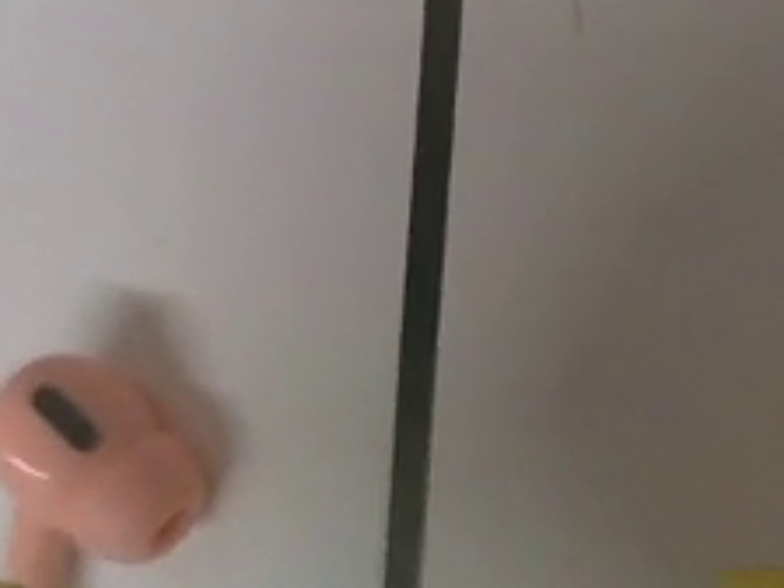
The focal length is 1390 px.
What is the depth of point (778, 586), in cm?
8.4
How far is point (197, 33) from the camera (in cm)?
14.1
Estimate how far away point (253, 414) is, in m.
0.133
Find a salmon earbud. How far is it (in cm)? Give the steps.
Pixel: (89, 456)
Endpoints: (10, 380), (134, 562)
Apparent size = √((134 − 10)² + (562 − 380)²) = 220 px
Actual size ≈ 2.1 cm
Depth = focal length × actual size / apparent size = 1390 × 2.1 / 220 = 13.3 cm
